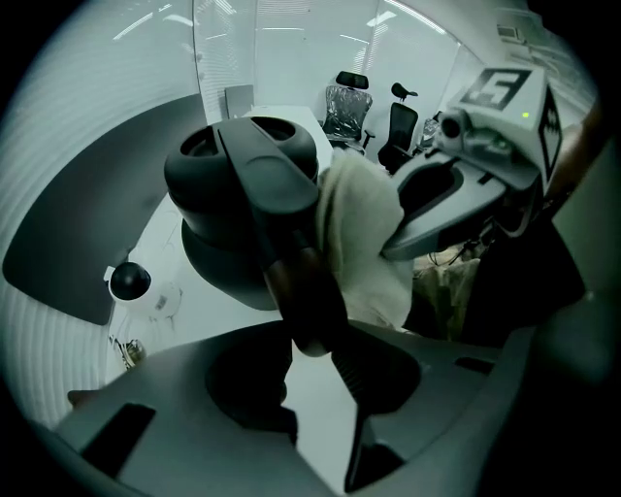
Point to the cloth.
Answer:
(356, 233)

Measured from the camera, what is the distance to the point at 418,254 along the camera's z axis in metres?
0.094

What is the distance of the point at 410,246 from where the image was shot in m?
0.089

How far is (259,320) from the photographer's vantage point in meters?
0.206

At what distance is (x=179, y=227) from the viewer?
0.912 feet

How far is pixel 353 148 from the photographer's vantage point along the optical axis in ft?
4.383

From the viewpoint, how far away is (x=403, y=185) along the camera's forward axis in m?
0.116
